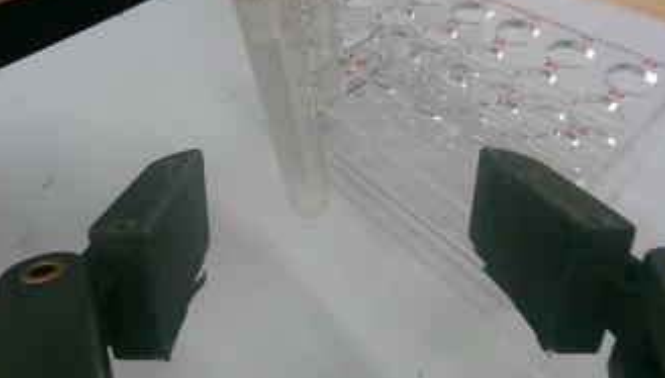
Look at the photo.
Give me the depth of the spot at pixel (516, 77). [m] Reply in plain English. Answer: From the viewpoint of this photo, the spot at pixel (516, 77) is 0.17 m away.
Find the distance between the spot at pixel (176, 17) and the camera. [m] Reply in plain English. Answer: From the lens, the spot at pixel (176, 17) is about 0.36 m away.
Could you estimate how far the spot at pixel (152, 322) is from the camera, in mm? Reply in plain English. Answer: The distance from the camera to the spot at pixel (152, 322) is 71 mm.
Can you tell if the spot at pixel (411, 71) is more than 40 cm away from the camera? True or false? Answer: false
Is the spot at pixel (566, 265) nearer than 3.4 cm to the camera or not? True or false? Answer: false
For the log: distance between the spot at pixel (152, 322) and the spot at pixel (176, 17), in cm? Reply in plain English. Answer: The distance of the spot at pixel (152, 322) from the spot at pixel (176, 17) is about 35 cm.
